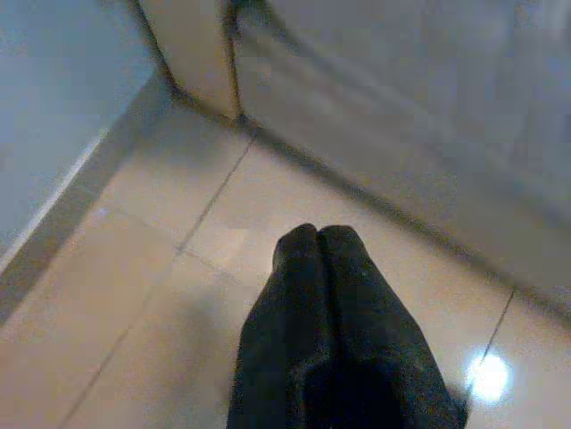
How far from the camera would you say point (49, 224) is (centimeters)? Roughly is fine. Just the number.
58
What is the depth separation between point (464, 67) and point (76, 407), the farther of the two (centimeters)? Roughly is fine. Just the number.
28
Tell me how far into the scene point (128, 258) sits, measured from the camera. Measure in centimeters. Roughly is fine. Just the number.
66
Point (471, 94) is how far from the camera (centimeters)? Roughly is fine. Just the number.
36
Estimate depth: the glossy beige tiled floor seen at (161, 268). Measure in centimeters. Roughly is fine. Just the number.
66
